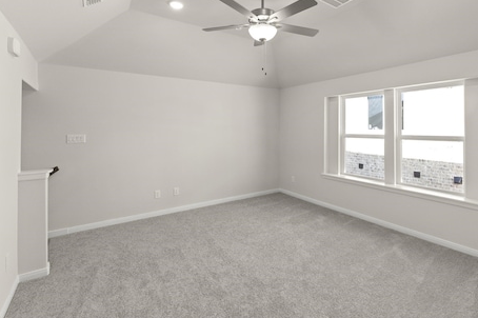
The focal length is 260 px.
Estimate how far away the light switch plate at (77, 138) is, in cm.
370.1
